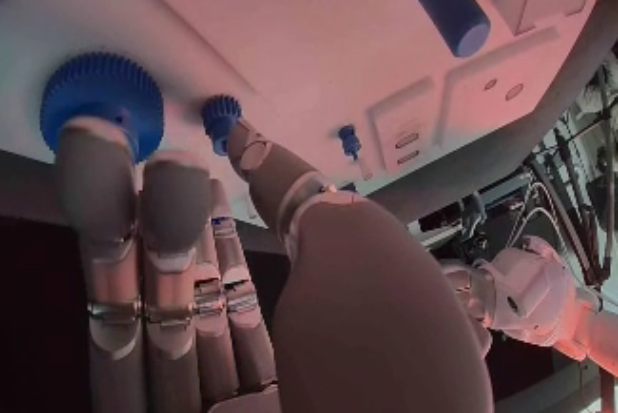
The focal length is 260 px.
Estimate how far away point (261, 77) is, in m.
0.12
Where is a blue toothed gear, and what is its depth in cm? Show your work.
Pixel: (221, 113)
Edges: (211, 139), (228, 95)
Size in the image = sqrt((228 - 211)^2 + (139 - 95)^2) = 47 px
Actual size: about 2.2 cm
Depth = focal length * actual size / size in the image = 260 * 2.2 / 47 = 12.2 cm
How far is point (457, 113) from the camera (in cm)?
19.4
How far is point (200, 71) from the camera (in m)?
0.11
